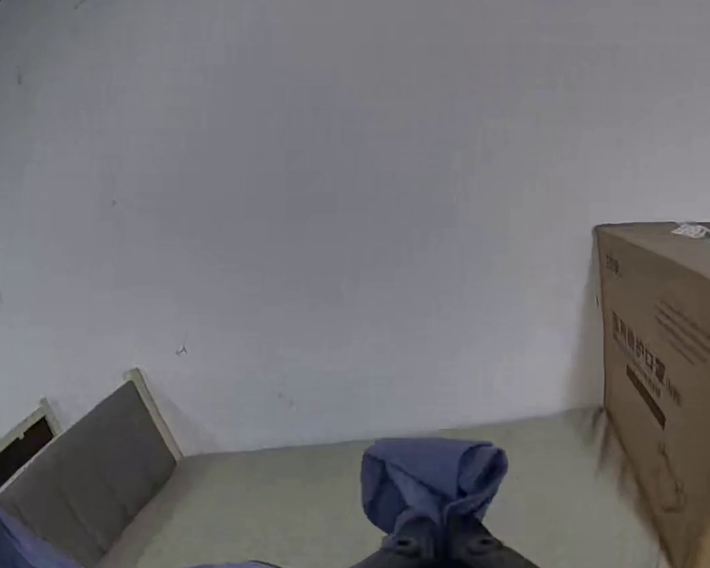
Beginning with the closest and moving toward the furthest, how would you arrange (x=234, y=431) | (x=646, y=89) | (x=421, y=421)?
(x=646, y=89) → (x=421, y=421) → (x=234, y=431)

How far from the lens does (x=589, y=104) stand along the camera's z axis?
71.7 cm

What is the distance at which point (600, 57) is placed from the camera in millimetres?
675

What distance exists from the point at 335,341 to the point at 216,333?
39.5 cm

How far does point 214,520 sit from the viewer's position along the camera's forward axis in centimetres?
89.2

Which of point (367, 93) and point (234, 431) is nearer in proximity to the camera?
point (367, 93)

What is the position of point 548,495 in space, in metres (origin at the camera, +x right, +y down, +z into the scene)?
(0.395, 0.433, 0.632)

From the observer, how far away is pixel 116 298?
1.243 meters

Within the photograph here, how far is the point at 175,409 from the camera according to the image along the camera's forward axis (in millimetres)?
1295

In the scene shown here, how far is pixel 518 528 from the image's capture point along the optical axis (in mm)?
579

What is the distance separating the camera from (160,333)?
1.218 meters

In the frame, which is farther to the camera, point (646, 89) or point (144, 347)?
point (144, 347)

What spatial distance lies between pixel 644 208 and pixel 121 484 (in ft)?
5.652

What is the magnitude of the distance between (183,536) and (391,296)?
88.0 cm

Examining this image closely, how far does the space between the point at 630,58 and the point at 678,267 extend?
0.599 m

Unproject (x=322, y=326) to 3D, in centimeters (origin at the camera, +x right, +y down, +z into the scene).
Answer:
(-9.0, 11.3, 104.4)

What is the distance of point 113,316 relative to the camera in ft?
4.163

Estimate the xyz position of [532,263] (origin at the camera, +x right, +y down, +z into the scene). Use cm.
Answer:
(41.8, -6.2, 85.0)

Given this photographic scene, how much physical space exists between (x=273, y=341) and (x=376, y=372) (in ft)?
1.023

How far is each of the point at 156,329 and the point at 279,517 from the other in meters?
0.753

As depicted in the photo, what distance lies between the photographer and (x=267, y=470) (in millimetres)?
1068

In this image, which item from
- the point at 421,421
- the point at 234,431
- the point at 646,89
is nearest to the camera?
the point at 646,89

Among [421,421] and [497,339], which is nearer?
[497,339]
